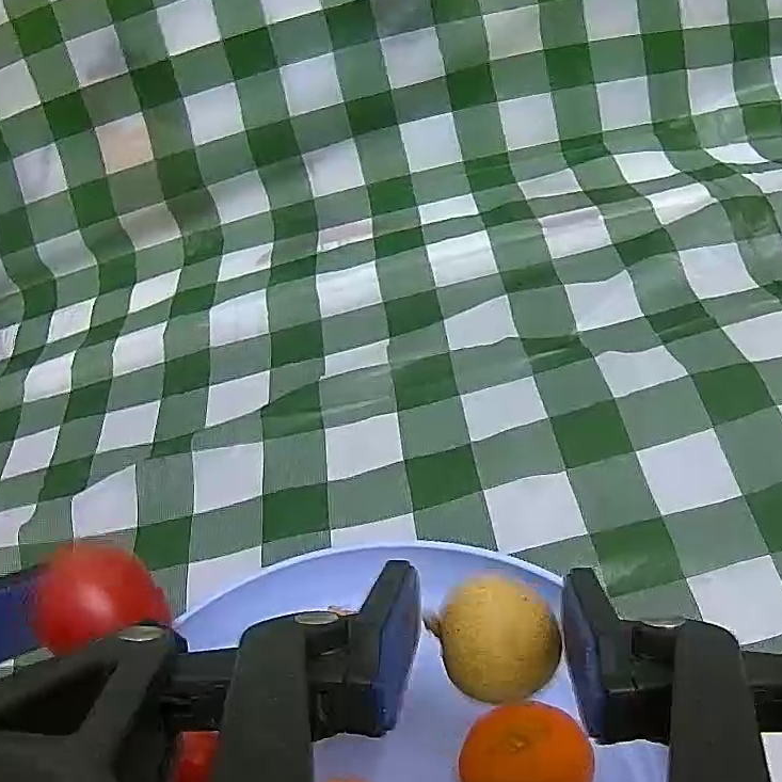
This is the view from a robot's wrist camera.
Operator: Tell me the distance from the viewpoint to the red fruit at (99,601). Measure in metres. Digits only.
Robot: 0.150
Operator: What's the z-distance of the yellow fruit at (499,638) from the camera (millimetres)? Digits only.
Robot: 123
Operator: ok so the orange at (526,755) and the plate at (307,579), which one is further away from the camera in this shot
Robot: plate
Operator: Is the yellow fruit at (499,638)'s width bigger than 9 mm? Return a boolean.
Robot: true
